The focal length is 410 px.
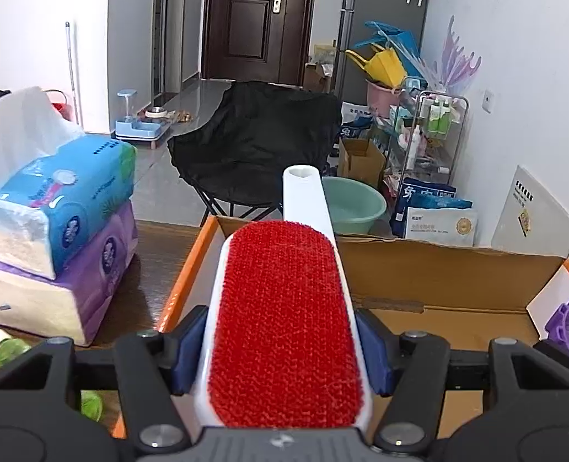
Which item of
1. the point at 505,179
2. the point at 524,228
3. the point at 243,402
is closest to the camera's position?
the point at 243,402

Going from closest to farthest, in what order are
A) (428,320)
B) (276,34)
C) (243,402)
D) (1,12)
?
(243,402)
(428,320)
(1,12)
(276,34)

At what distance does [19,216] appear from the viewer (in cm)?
22.3

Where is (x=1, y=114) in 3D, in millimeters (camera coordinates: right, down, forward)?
(-190, -76, 221)

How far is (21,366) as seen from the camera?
0.253ft

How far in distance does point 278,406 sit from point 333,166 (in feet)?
7.718

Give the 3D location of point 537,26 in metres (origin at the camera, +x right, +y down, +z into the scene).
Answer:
(0.874, -0.693, 1.090)

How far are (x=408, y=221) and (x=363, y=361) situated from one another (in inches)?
58.95

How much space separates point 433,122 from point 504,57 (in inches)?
16.77

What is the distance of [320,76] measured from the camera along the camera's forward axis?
3884 millimetres

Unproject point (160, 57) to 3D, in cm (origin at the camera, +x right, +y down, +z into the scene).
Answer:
(-105.7, -147.3, 317.8)

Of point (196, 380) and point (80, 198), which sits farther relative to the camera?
point (80, 198)

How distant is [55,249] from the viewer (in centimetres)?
23.8

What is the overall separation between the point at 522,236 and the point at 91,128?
2.499m

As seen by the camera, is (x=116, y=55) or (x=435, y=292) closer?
(x=435, y=292)

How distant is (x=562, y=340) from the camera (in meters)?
0.144

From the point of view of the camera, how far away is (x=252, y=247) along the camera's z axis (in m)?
0.153

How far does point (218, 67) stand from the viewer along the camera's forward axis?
4275 millimetres

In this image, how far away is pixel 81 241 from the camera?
0.882 ft

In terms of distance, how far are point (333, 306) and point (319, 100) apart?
1411 millimetres

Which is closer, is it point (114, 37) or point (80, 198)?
point (80, 198)

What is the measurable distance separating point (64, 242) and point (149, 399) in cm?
21.3

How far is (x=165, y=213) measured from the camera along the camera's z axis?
1902 millimetres
